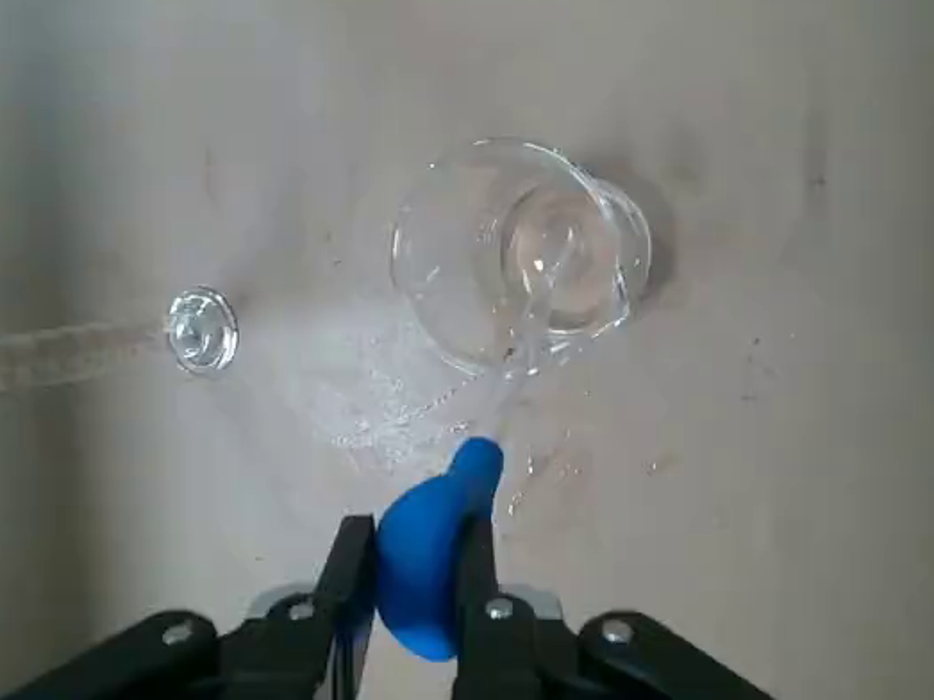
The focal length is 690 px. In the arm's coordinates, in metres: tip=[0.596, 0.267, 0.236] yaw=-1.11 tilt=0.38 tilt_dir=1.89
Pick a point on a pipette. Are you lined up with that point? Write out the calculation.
Pipette: pixel (424, 563)
Where the gripper would land: (419, 550)
Gap right in the picture: about 0.008 m
Gap up in the picture: about 0.004 m
Picture right, in the arm's axes = (cos(yaw), sin(yaw)) = (cos(-1.11), sin(-1.11)) = (0.445, -0.896)
Picture up, in the arm's axes = (-sin(yaw), cos(yaw)) = (0.896, 0.445)
Move = gap right * picture right + gap up * picture up = 0.008 * (0.445, -0.896) + 0.004 * (0.896, 0.445) = (0.007, -0.005) m
Target = tip + move = (0.596, 0.267) + (0.007, -0.005) = (0.603, 0.262) m
Length of the move = sqrt(0.007^2 + (-0.005)^2) = 0.009 m
Lined up (within 0.02 m)? 0.009 < 0.02, so yes
